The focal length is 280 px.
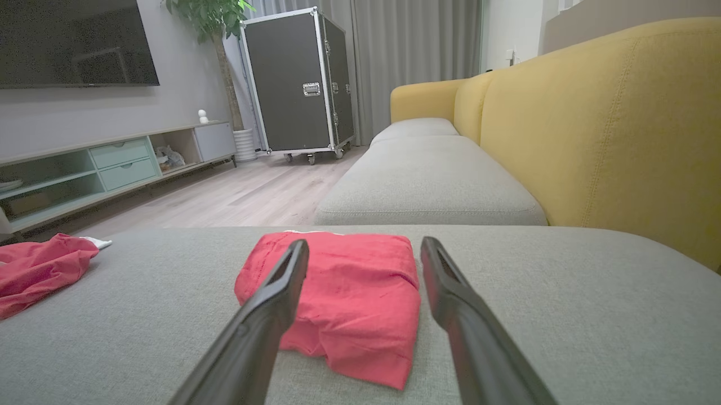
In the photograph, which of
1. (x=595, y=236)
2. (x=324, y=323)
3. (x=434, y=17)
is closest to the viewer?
(x=324, y=323)

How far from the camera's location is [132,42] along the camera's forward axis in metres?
2.164

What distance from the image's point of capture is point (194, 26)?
9.351 feet

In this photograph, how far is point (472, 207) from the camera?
625 mm

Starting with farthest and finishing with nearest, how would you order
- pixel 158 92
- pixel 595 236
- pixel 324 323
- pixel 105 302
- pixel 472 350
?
pixel 158 92 > pixel 595 236 > pixel 105 302 > pixel 324 323 > pixel 472 350

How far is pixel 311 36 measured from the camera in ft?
7.666

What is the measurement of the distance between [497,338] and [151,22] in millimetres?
3538

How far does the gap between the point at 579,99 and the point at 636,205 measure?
231mm

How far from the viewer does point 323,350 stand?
0.739ft

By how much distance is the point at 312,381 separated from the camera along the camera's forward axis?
0.219 meters

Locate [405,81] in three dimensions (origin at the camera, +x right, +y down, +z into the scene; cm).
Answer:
(54.1, -174.3, 335.3)

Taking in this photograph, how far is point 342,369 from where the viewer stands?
0.216 m

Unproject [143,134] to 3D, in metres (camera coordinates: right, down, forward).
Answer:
(-1.618, -0.675, 2.024)

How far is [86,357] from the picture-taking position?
0.260 meters

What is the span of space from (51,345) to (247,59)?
2853mm

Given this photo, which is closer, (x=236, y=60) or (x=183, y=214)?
(x=183, y=214)

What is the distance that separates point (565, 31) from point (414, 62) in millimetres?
2314

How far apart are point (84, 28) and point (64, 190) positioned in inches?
45.72

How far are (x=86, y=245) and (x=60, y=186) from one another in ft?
6.997

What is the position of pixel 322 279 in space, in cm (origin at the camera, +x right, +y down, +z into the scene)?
(-3.6, 5.1, 26.1)

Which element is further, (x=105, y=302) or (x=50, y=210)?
(x=50, y=210)

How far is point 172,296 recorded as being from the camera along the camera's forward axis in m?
0.331

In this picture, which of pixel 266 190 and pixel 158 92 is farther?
pixel 158 92
